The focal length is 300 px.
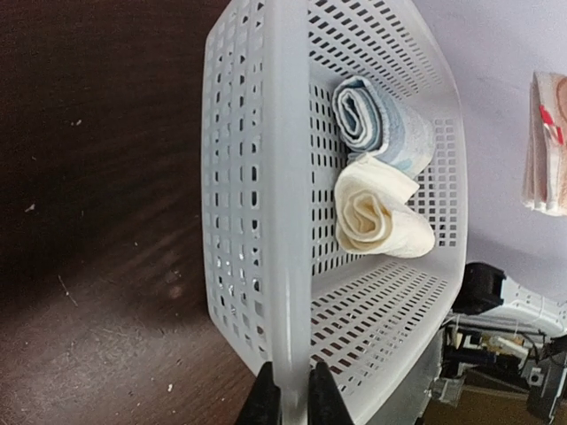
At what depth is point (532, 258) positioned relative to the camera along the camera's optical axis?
528mm

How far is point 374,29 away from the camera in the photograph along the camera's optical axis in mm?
165

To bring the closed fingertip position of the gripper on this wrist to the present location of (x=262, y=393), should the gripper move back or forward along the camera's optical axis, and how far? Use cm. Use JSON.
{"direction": "back", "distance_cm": 2.2}

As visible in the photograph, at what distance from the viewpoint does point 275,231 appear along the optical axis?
83 millimetres

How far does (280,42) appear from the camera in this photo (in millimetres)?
79

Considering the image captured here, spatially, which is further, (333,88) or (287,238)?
(333,88)

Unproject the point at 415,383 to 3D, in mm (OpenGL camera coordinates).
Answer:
(287, -375, -580)

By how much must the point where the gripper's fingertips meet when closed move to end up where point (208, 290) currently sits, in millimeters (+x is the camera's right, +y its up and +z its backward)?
(-50, 12, -77)

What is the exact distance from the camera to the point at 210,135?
15.0cm

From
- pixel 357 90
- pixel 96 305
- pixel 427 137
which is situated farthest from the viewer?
pixel 427 137

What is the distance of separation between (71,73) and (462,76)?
637mm

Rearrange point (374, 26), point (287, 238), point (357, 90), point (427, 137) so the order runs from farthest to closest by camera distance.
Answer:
1. point (427, 137)
2. point (357, 90)
3. point (374, 26)
4. point (287, 238)

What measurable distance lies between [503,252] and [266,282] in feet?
2.29

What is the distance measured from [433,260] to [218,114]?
0.26m

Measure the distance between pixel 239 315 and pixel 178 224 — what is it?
0.07 metres

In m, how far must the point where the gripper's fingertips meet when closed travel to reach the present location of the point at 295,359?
0.02

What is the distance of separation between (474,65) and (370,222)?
20.06 inches

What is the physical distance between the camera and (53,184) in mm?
110

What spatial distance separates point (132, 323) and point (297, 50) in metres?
0.15

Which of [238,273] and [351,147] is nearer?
[238,273]

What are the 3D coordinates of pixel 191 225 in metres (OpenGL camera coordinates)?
(-0.059, -0.002, -0.172)

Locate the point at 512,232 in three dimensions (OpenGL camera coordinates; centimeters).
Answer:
(49.5, -2.4, -54.1)

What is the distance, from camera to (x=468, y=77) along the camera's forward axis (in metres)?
0.48

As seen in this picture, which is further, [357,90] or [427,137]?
[427,137]

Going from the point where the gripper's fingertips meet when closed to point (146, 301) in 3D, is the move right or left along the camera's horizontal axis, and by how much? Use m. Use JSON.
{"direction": "left", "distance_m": 0.082}

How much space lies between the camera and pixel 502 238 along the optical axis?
0.56 m

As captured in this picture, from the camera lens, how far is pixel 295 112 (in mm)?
84
